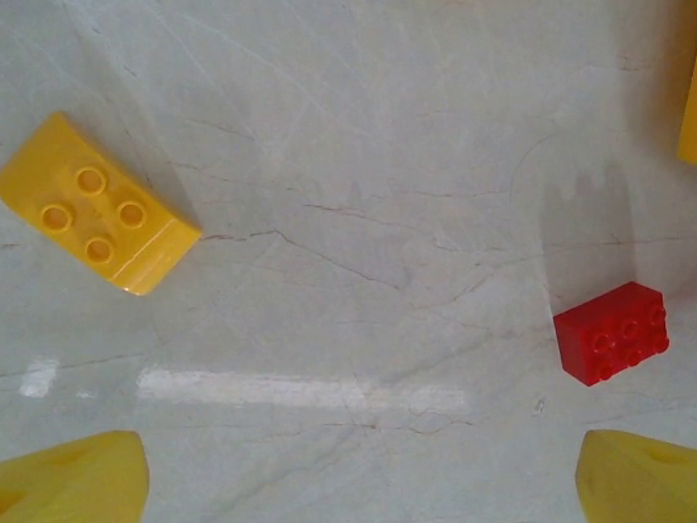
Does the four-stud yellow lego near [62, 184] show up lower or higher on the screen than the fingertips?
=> Higher.
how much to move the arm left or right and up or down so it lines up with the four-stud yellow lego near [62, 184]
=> 9.4cm left and 2.3cm up.
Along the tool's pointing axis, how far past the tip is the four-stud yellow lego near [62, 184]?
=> Roughly 9.0cm.
